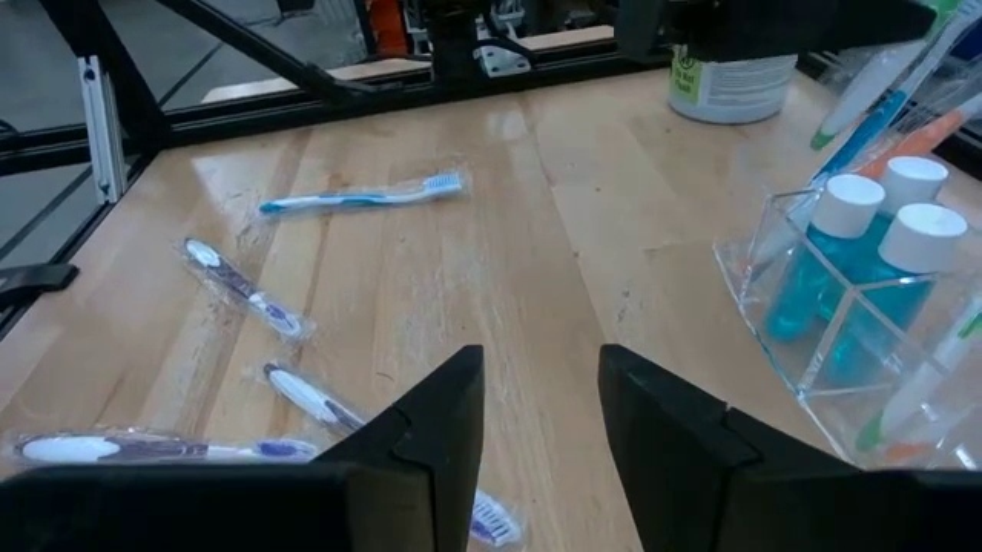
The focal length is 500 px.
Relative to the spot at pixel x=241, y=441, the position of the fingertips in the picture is higher.
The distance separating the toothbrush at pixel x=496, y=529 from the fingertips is 13.4 cm.
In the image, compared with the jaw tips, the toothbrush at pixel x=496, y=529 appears lower.
